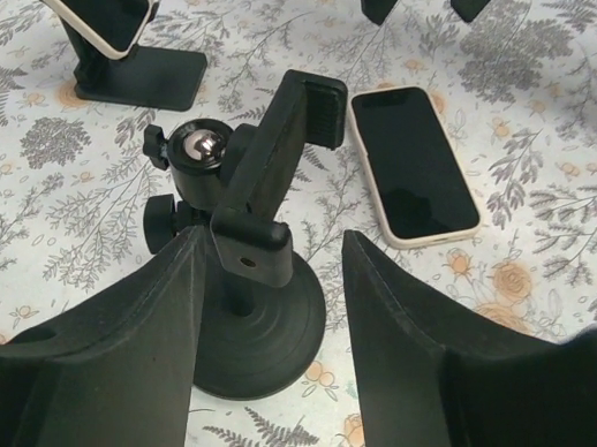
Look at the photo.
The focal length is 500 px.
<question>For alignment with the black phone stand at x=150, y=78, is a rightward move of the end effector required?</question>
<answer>no</answer>
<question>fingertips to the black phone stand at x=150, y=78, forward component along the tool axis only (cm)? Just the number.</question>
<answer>28.8</answer>
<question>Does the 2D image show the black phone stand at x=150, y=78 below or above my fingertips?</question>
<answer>above</answer>
